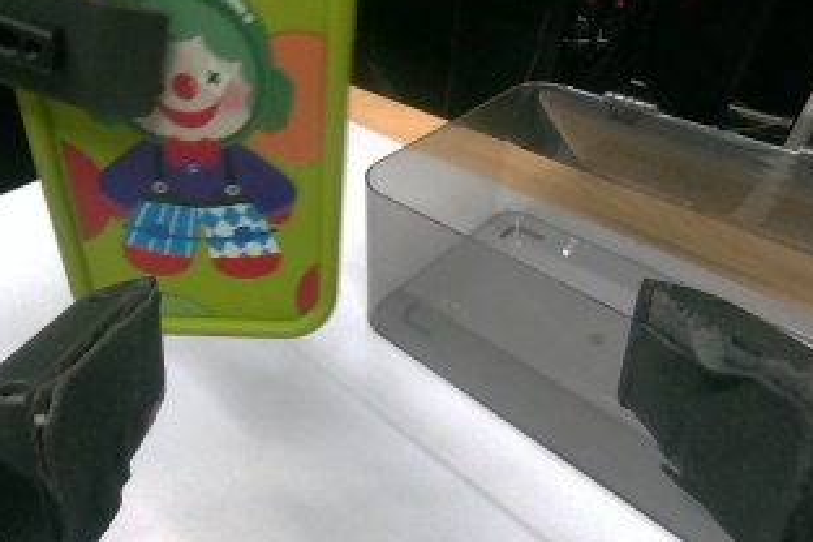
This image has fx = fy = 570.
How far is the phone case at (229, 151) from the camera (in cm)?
13.8
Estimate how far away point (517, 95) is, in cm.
35.6
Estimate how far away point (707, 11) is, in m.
1.393
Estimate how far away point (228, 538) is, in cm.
24.6
